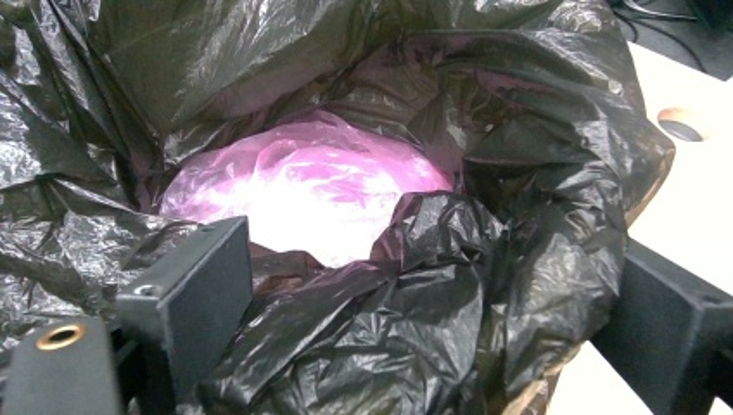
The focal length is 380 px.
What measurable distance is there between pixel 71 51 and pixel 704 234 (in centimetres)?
43.6

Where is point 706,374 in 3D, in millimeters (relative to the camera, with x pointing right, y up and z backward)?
(57, -28, -63)

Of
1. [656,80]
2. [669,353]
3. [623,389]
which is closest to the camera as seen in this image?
[669,353]

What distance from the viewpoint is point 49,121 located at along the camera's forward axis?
180 mm

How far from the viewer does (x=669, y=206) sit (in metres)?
0.307

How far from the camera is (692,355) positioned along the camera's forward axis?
6.2 centimetres

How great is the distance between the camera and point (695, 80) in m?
0.390

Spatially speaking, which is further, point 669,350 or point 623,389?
point 623,389

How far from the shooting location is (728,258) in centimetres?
27.9

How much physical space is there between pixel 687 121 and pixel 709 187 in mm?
80

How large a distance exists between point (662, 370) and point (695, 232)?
0.305 meters

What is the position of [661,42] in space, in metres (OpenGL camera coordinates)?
(1.215, 0.678, -1.534)

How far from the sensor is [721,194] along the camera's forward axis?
31.0 cm

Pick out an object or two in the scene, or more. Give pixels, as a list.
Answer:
- bag [535,215]

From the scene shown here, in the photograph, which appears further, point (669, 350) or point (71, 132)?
point (71, 132)

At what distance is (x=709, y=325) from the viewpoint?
0.061 m

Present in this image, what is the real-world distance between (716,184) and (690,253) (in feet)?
0.269

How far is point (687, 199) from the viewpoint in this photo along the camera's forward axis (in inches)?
12.18
